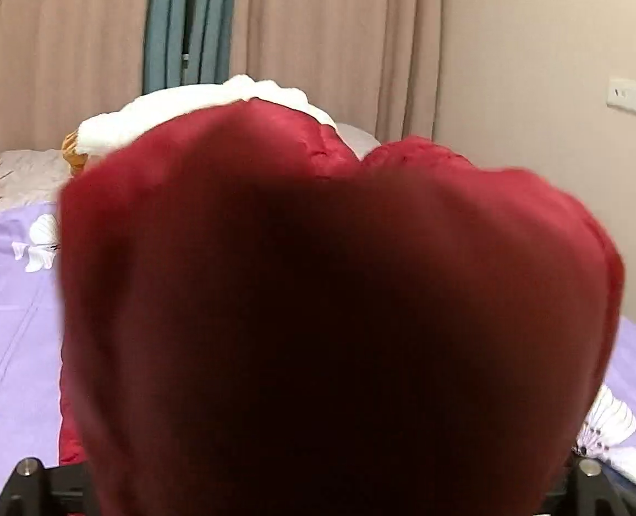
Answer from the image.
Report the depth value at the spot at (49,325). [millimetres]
273 millimeters
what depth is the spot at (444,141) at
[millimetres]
1408 millimeters
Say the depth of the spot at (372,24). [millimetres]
1142 millimeters
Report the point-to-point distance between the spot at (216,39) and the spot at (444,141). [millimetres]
1048 millimeters
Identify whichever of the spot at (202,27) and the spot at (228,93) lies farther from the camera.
the spot at (202,27)
